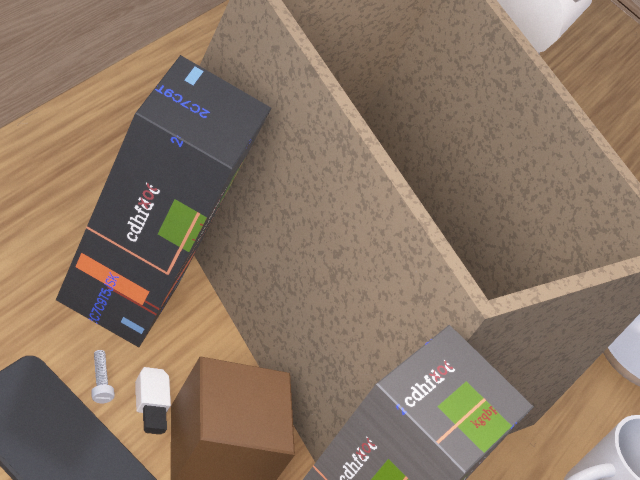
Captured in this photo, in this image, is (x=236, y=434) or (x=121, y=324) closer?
(x=236, y=434)

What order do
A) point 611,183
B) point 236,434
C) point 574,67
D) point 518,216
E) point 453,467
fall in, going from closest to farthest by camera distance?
point 453,467 → point 236,434 → point 611,183 → point 518,216 → point 574,67

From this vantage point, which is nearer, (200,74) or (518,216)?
(200,74)

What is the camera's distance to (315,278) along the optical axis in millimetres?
910

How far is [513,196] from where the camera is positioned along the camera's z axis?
3.325ft

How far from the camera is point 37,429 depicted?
2.852 feet

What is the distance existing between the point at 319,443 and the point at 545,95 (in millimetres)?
297

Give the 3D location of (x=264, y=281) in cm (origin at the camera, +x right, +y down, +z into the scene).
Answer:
(-4.0, 3.0, 95.9)

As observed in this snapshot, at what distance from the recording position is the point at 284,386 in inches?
35.37

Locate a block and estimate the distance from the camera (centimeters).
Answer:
(231, 423), 86.2 centimeters

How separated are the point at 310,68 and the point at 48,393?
27.5 cm

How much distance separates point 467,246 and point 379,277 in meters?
0.223

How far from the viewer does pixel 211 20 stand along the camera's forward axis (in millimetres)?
1213

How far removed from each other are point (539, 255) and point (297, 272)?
19.6 centimetres

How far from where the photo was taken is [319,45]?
101.3 centimetres

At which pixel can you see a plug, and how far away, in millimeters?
(153, 399), 913 millimeters

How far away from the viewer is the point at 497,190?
1026 mm

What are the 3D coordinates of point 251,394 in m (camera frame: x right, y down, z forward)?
(-0.045, 0.101, 0.883)

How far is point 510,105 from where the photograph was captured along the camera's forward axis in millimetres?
999
